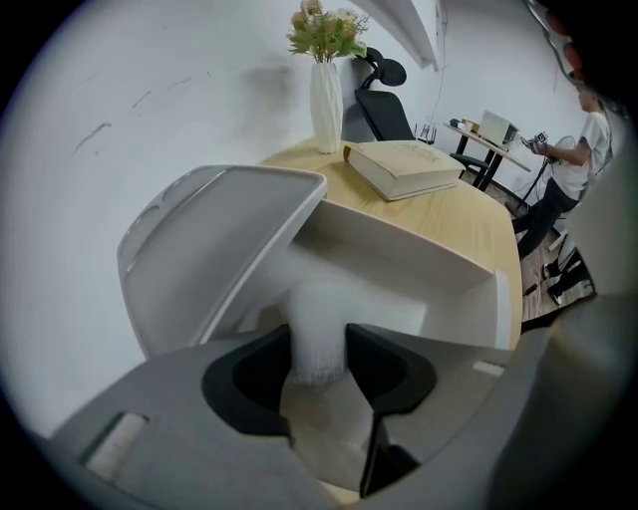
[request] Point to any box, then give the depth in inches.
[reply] (x=399, y=258), 5.9in
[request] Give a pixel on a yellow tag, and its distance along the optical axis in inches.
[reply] not in view
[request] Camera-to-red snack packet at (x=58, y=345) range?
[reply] not in view
